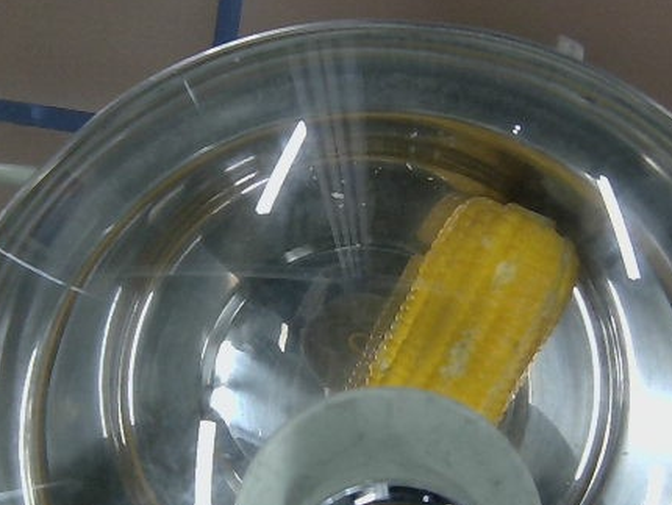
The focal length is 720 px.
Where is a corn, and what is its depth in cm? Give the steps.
Position in the image: (493, 282)
Edges: (403, 275), (537, 349)
Size in the image = √((537 − 403)² + (349 − 275)²) = 153 px
Actual size ≈ 5.3 cm
Depth = focal length × actual size / size in the image = 720 × 5.3 / 153 = 24.9 cm
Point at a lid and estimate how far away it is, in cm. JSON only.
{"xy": [186, 282], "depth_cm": 27.0}
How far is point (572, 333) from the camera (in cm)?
26.8
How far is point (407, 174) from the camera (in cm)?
25.3
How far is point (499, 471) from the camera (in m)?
0.161
